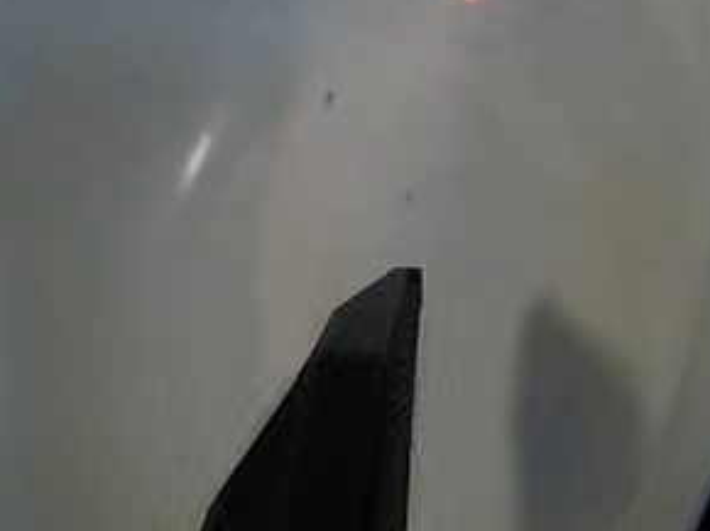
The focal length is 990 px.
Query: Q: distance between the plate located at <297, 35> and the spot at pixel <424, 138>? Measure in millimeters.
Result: 33
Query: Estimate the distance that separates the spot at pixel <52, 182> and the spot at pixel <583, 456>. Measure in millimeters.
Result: 108
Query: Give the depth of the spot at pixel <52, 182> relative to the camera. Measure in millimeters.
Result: 180
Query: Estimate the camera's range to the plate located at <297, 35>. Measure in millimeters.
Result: 165
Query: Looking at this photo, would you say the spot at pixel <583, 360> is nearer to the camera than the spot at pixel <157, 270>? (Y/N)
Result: Y
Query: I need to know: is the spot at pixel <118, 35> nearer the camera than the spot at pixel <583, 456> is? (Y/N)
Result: N
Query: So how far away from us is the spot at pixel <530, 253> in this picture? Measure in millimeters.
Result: 131
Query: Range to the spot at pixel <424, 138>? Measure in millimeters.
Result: 147
